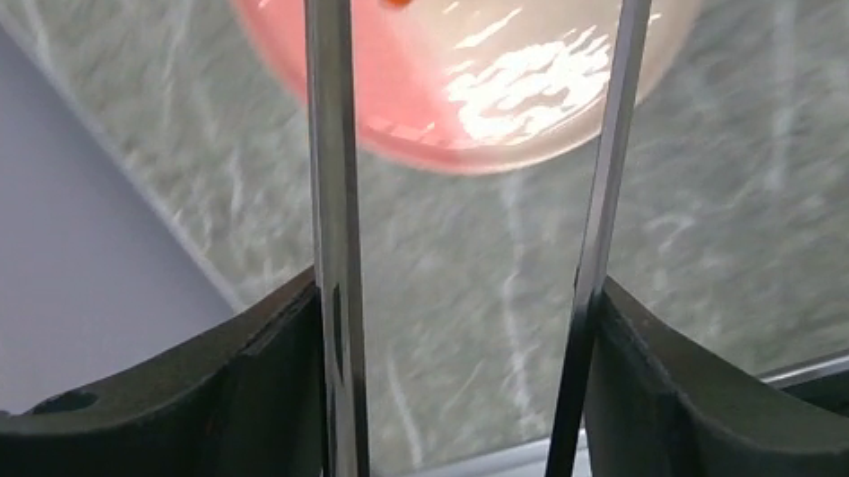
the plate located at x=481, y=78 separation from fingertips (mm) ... 195
